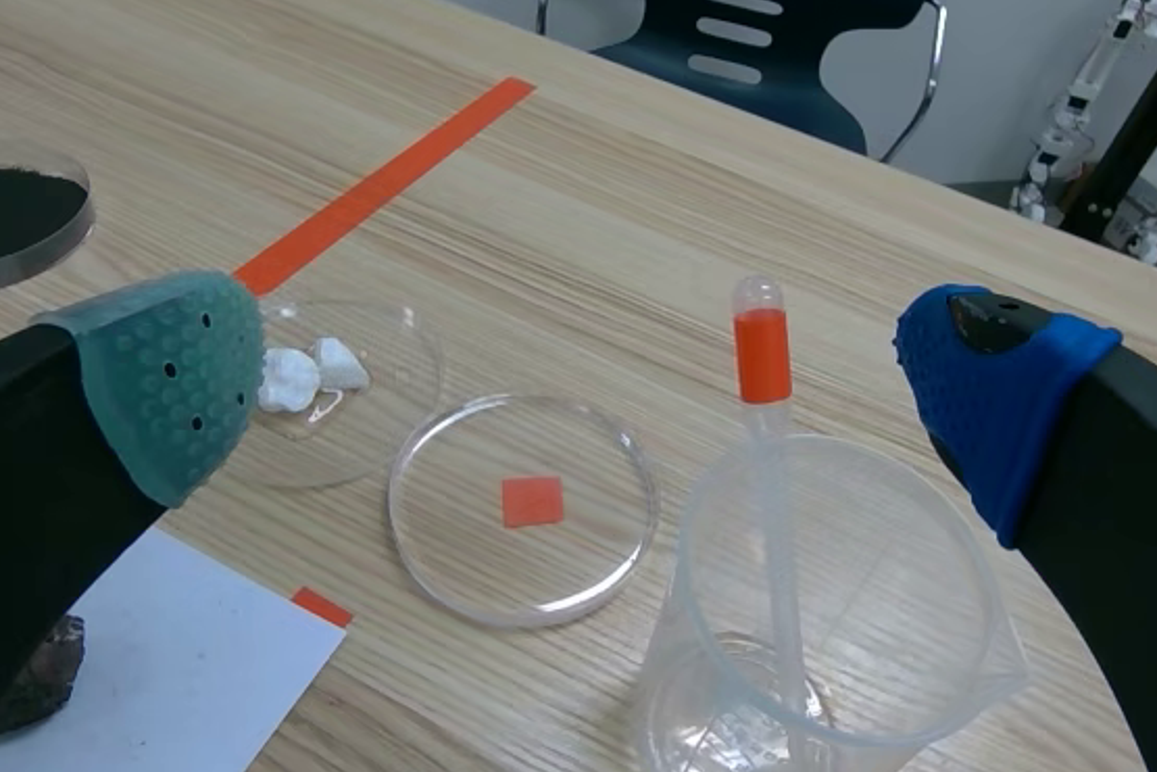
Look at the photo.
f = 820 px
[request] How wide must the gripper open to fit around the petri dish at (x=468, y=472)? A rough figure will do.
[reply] 93 mm.
